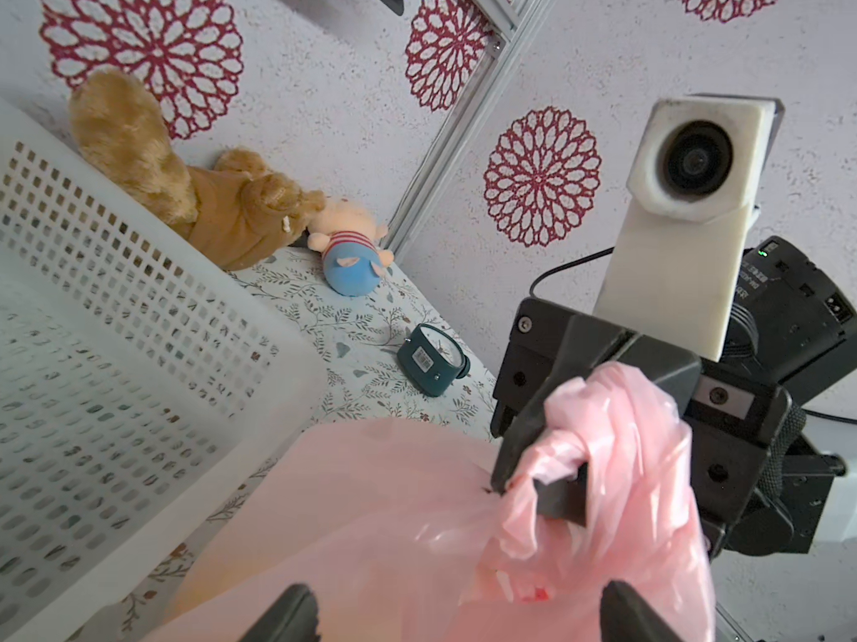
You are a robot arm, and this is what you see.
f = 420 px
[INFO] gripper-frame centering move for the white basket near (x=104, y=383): 0.282 m to the left / 0.070 m down
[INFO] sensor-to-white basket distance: 0.325 m
